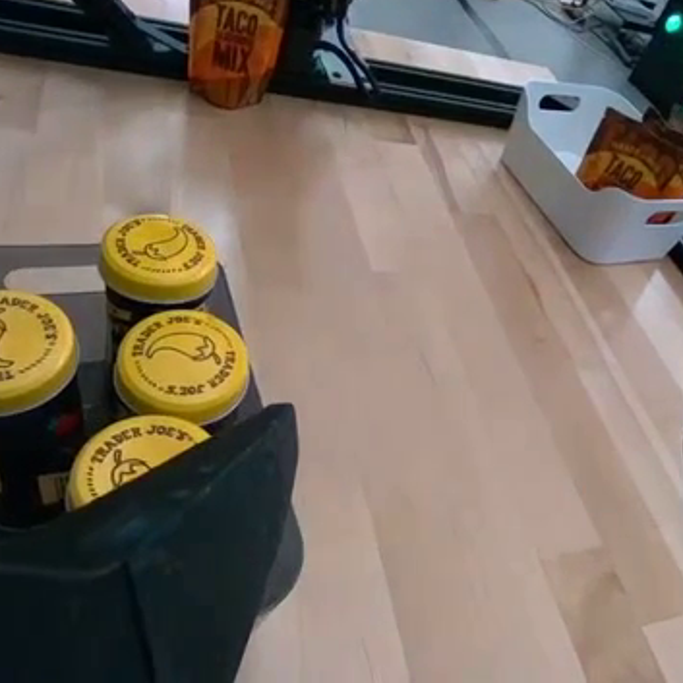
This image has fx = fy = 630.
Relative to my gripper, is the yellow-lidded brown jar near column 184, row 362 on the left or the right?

left

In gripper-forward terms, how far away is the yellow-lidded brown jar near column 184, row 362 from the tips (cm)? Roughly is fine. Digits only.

13

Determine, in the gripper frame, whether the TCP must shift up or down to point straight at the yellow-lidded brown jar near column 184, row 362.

down

